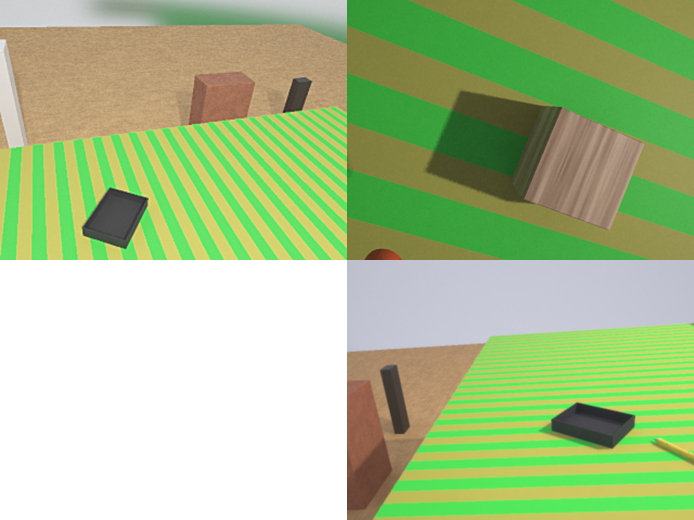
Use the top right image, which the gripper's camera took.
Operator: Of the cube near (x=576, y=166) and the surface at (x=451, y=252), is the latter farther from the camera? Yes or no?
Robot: yes
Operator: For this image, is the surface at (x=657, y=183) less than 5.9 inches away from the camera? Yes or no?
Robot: no
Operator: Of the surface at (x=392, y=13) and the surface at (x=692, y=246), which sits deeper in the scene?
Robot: the surface at (x=692, y=246)
